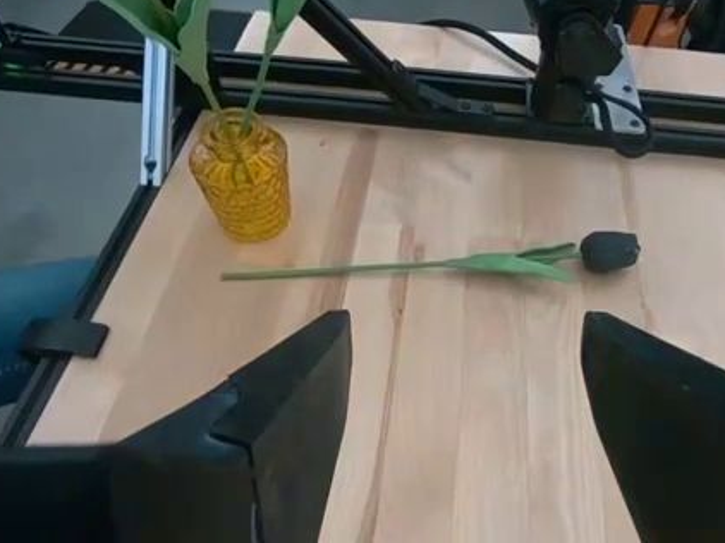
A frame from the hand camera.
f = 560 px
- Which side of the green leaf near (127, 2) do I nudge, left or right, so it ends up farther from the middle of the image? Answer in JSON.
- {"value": "right"}
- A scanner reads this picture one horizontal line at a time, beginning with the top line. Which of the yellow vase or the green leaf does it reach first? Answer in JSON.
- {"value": "the green leaf"}
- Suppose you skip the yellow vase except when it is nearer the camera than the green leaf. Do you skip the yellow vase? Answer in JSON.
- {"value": "yes"}
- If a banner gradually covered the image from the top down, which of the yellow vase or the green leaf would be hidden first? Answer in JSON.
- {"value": "the green leaf"}
